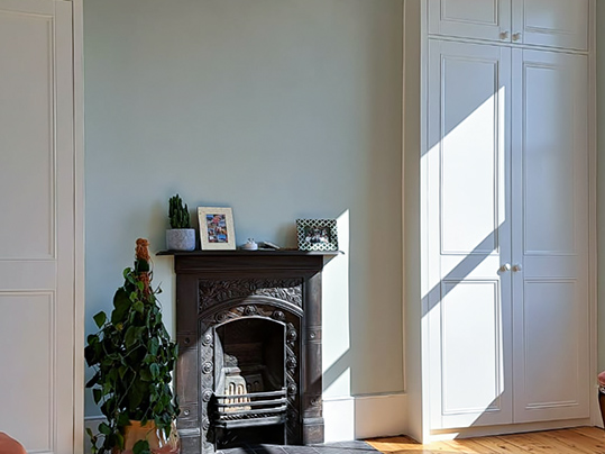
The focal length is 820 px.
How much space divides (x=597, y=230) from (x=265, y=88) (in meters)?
2.18

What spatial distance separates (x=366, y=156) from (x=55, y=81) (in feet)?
5.79

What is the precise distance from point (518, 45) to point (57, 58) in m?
2.59

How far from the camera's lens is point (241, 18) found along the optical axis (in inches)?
175

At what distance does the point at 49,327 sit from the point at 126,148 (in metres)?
0.98

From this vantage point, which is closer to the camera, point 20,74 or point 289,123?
point 20,74

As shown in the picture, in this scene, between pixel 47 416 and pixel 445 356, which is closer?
pixel 47 416

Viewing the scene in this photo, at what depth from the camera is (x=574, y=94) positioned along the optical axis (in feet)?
15.9

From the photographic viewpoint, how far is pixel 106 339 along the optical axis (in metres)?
3.90

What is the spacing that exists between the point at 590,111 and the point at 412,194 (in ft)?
4.19

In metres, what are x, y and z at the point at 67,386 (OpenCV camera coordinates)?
(-1.07, 0.72, 3.86)

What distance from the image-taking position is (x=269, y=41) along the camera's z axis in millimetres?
4487

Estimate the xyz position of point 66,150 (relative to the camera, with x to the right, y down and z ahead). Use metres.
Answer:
(-1.08, -0.36, 3.83)

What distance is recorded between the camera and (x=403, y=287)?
15.6 feet

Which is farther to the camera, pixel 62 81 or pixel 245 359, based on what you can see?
pixel 245 359

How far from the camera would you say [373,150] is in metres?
4.71

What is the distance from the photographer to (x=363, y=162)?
4.68 metres

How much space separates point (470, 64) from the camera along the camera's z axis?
4.63 metres

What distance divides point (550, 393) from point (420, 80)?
2006 mm

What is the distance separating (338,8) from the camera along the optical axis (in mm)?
4619

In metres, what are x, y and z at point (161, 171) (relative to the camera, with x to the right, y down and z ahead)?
(-0.73, -0.29, 4.30)
